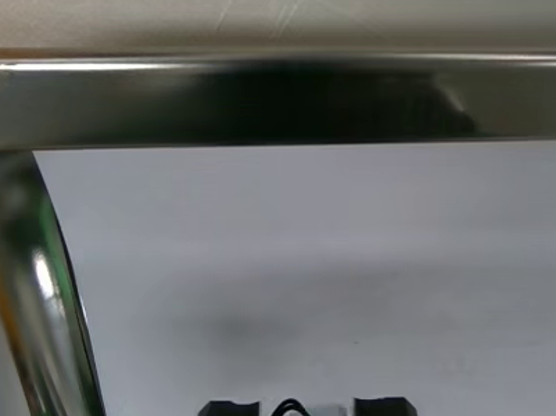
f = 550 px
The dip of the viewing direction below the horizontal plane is 59 degrees.
